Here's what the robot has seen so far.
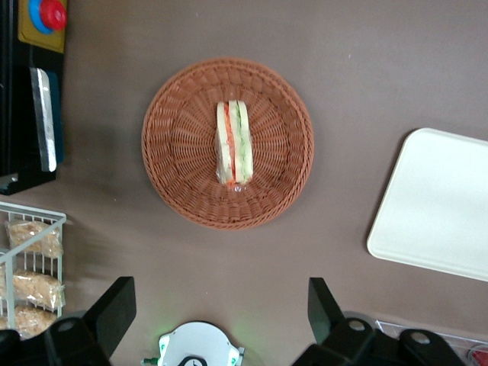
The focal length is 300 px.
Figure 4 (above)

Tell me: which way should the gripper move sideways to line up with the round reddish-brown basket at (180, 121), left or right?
left
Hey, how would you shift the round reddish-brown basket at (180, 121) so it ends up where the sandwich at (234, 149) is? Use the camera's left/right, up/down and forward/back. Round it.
10 centimetres right, 6 centimetres down, 8 centimetres back
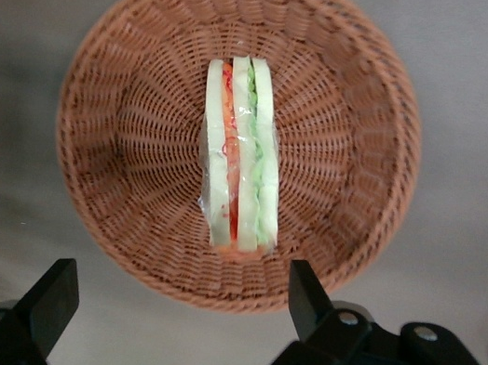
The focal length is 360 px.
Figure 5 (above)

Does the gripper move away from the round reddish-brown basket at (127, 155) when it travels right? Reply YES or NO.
YES
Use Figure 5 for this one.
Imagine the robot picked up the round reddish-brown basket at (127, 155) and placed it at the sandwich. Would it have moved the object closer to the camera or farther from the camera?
closer
